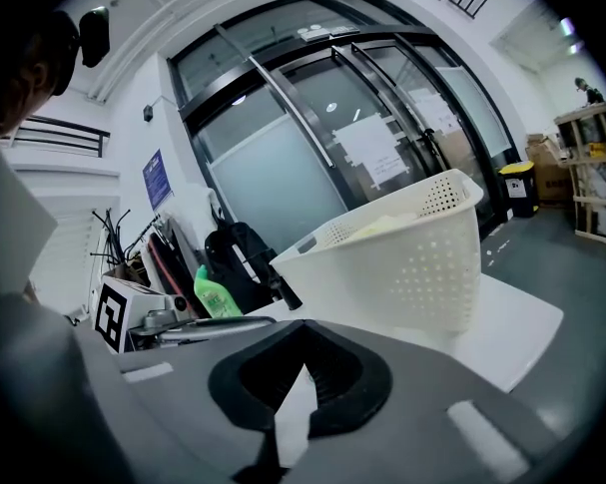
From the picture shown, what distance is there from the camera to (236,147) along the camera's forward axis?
1199mm

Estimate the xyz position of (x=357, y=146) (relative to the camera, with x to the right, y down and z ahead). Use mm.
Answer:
(442, -779, 1070)

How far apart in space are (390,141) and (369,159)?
27.4 centimetres

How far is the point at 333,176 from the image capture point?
1.083 meters

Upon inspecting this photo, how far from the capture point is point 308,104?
3.438ft

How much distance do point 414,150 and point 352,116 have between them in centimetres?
61.0

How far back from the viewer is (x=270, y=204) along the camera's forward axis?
1.246 meters

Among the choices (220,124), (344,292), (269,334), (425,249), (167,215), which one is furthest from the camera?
(220,124)

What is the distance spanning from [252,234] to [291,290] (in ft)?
1.428

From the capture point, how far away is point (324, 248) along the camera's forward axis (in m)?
0.184

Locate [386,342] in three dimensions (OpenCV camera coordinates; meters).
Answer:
(0.041, 0.050, 0.060)

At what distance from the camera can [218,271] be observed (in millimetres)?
604

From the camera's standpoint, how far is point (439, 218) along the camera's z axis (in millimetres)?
85

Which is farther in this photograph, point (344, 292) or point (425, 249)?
point (344, 292)

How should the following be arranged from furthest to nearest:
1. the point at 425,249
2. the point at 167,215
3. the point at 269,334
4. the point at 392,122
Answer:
the point at 392,122 → the point at 167,215 → the point at 425,249 → the point at 269,334

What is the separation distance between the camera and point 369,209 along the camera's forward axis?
0.366m

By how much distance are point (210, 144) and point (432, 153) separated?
2109 mm

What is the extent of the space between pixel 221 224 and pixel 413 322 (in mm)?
904

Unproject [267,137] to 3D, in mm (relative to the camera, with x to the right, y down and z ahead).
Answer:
(-318, -922, 1163)

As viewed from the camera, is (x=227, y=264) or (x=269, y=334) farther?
(x=227, y=264)

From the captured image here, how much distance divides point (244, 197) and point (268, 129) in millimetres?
650

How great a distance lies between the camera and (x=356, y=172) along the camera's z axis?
3.621 feet
